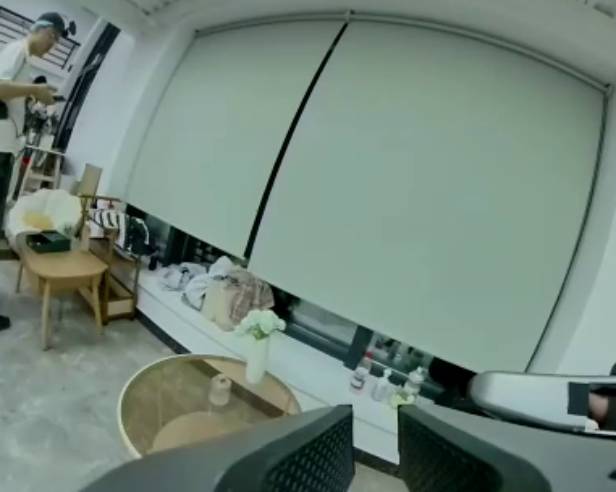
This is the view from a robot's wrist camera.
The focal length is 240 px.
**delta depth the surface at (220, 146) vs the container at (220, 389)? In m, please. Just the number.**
1.09

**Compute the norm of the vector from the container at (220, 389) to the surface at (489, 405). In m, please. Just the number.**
0.84

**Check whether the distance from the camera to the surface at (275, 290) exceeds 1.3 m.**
Yes

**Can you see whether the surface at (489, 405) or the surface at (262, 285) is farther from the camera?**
surface at (262, 285)

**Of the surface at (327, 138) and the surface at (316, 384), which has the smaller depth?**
surface at (316, 384)

